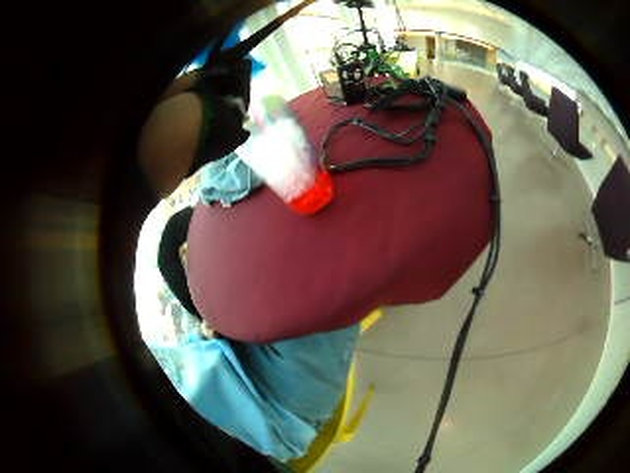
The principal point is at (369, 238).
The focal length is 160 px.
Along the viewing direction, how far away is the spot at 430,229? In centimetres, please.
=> approx. 18.0 centimetres
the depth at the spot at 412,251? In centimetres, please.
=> approx. 18.0 centimetres
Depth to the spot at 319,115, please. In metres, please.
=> approx. 0.257 metres
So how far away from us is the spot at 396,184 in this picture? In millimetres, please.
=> approx. 182 millimetres
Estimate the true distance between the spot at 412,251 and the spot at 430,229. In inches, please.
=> approx. 1.3 inches
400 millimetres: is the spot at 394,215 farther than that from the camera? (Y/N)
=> N
